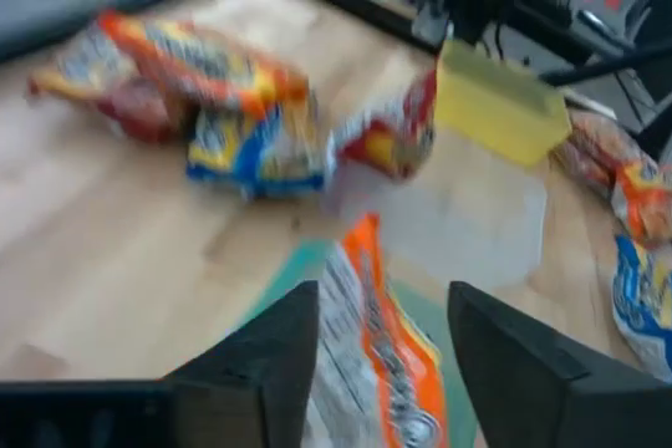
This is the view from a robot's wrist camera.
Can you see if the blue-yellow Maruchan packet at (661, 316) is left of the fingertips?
no
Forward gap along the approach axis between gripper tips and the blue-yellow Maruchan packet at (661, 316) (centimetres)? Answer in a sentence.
In the pointing direction, the distance still to close between the jaws and the blue-yellow Maruchan packet at (661, 316) is 21.3 cm.
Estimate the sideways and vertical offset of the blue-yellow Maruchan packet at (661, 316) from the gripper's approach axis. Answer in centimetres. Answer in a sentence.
To line the gripper up with the blue-yellow Maruchan packet at (661, 316) in its own frame, it should move 27.0 cm right and 14.2 cm down.
